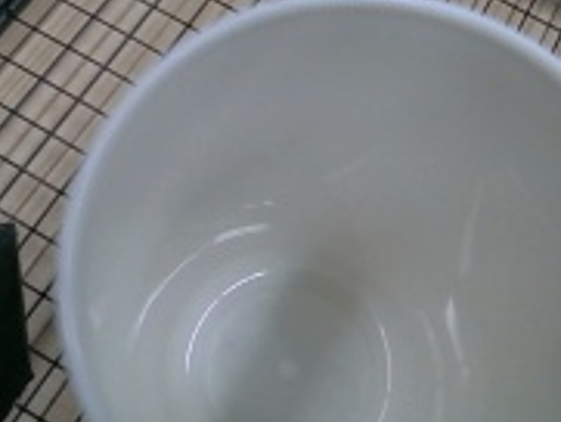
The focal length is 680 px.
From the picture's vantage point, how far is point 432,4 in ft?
0.302

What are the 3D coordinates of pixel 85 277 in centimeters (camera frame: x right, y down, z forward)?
(-2.3, 0.8, 7.8)

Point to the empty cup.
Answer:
(370,290)

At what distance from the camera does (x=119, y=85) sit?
20.3 cm

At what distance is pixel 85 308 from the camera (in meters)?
0.076

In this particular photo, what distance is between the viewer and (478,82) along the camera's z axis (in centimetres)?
9.8

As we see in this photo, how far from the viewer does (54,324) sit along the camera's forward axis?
17.4cm

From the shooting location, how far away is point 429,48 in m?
0.097

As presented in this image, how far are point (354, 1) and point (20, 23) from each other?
0.149m

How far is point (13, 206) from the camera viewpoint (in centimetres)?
18.5

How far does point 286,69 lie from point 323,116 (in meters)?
0.014

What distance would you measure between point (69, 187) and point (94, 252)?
0.114 metres

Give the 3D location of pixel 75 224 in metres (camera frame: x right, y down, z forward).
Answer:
(-0.023, 0.002, 0.076)

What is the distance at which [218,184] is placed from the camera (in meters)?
0.117

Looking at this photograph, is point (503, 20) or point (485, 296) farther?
point (503, 20)

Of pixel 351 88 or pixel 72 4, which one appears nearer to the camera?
pixel 351 88

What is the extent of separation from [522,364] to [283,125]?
5.2cm

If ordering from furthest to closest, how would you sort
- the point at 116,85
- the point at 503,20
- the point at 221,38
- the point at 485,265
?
the point at 503,20 > the point at 116,85 > the point at 485,265 > the point at 221,38
